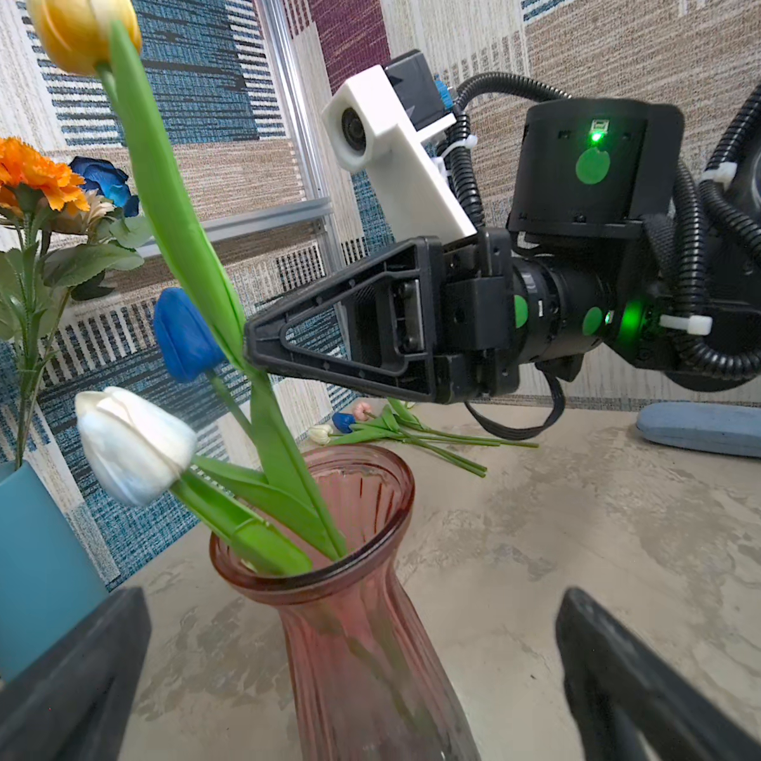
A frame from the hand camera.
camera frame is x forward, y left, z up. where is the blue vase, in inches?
(14.0, 10.7, -6.2)
